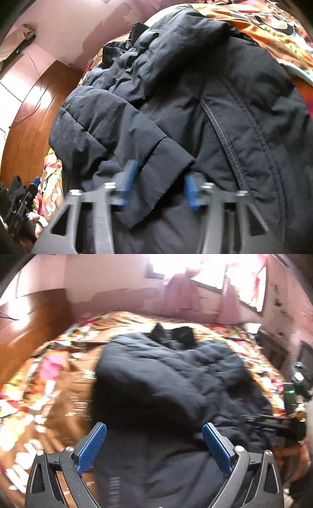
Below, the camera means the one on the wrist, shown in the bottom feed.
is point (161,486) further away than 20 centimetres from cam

nope

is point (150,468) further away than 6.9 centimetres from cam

yep

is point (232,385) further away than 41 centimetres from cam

nope

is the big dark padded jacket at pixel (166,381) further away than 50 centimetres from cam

nope

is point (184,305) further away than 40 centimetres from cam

yep

